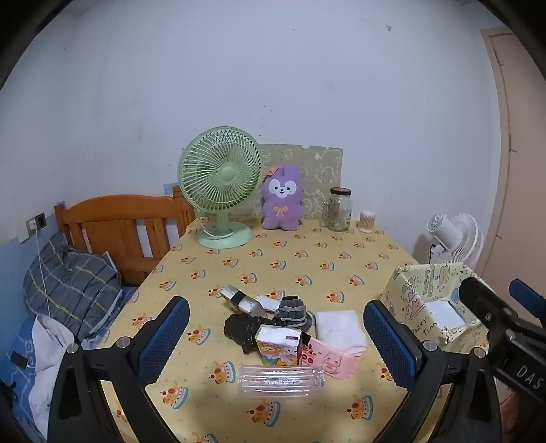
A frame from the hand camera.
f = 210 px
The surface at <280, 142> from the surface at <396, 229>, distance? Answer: 0.619 m
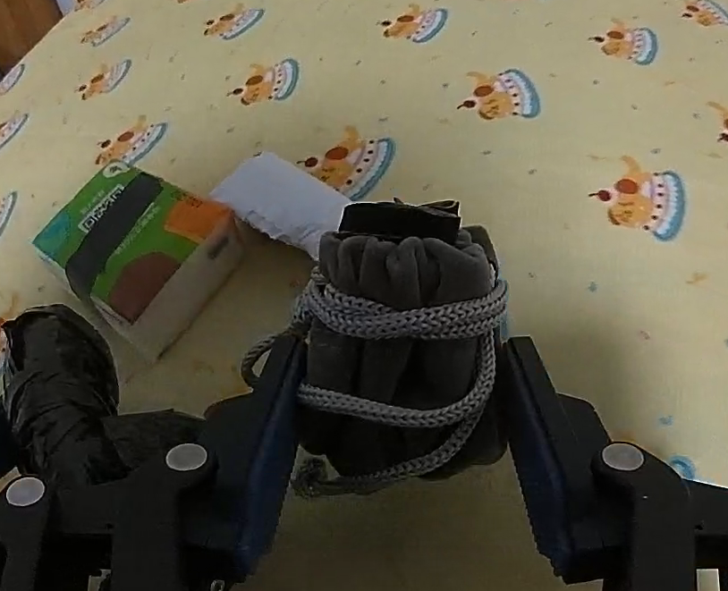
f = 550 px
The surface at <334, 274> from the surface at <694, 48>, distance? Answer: 0.254 m
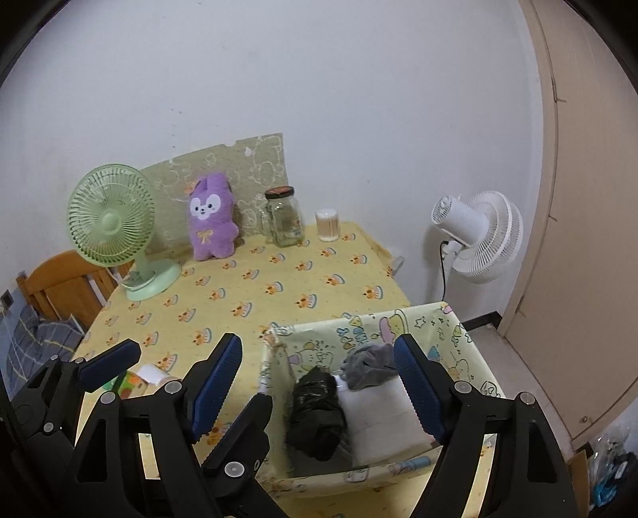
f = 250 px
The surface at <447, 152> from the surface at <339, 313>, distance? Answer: 0.643 m
